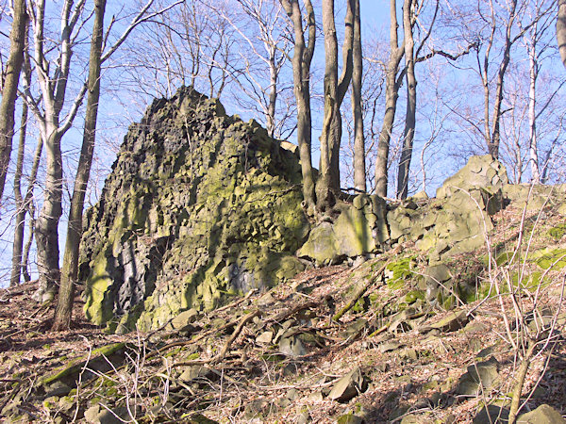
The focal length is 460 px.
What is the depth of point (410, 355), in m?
5.00
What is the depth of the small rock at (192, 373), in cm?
569.9
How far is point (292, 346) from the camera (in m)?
6.12
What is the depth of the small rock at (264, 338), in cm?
653.9
